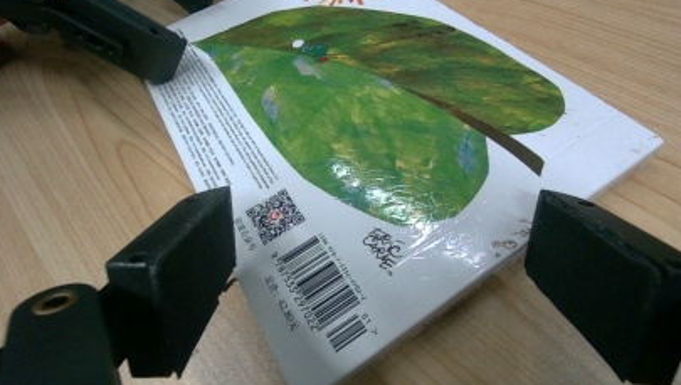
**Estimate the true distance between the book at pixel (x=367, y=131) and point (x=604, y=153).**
about 69 mm

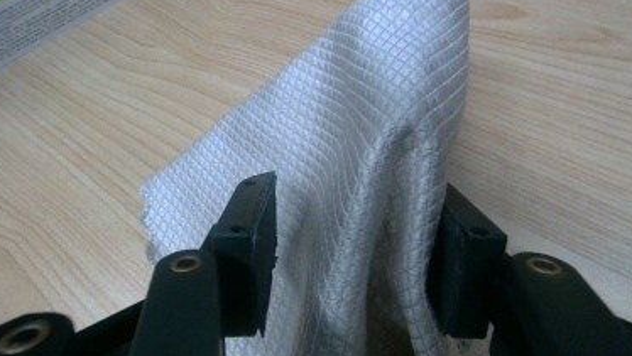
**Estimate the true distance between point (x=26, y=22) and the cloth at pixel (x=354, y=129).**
about 247 mm

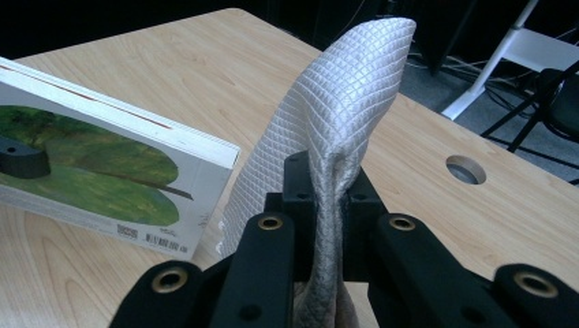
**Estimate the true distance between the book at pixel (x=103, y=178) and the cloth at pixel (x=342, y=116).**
about 161 mm

